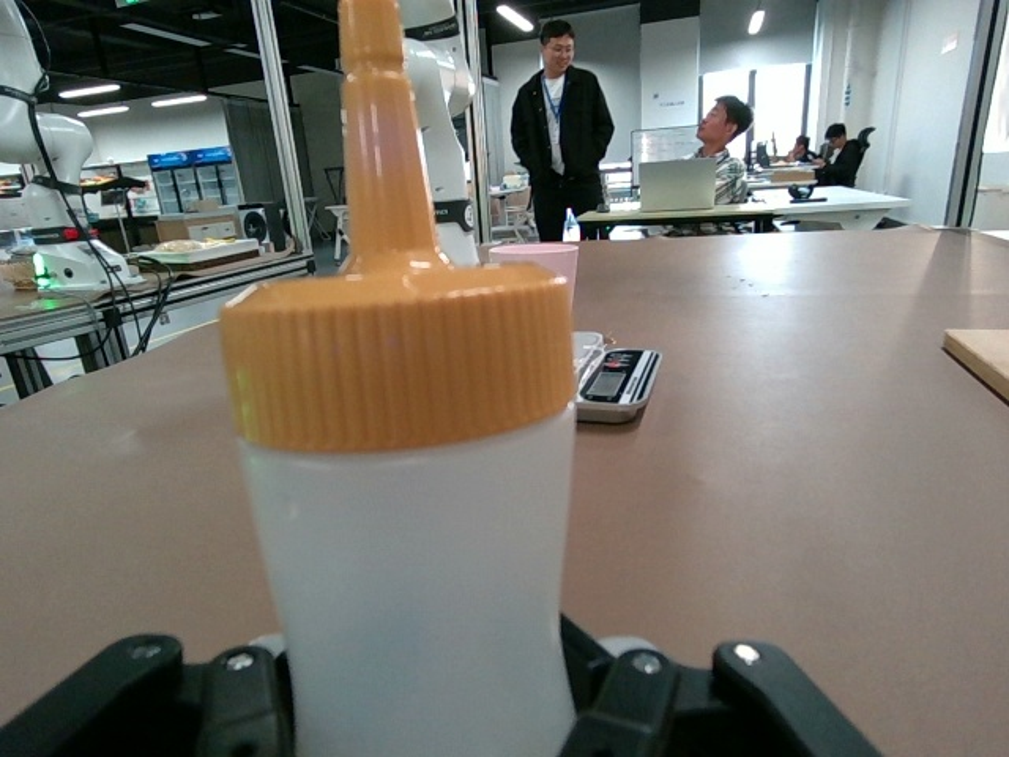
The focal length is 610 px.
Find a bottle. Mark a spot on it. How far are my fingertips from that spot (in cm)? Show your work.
Where the fingertips would meet: pixel (468, 603), depth ≈ 16.4 cm
Bottle: pixel (401, 387), depth ≈ 8.4 cm
Ahead = object depth − fingertip depth = 8.4 − 16.4 = -8.0 cm
Right of the fingertips ≈ -0.4 cm
Down from the fingertips ≈ -5.9 cm
Distance = √(ahead² + right² + down²) = √((-8.0)² + (-0.4)² + (-5.9)²) = 9.9 cm
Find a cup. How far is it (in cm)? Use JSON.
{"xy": [558, 259], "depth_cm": 49.4}
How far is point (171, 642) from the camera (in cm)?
10.0
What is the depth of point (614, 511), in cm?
34.1
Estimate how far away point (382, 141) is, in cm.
9.7
